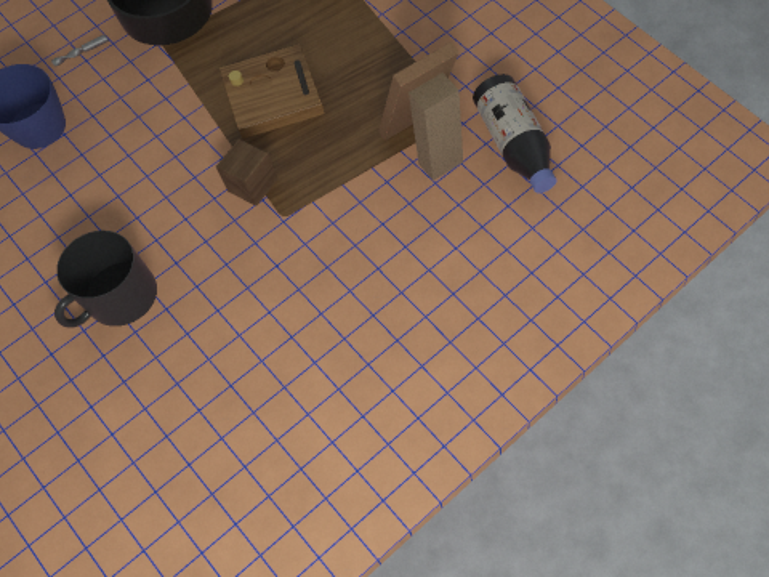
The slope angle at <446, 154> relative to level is 90 deg.
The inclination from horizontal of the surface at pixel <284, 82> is 0 deg.
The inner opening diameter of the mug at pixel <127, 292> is 3.3 inches.
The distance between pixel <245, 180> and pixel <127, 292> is 7.4 inches.
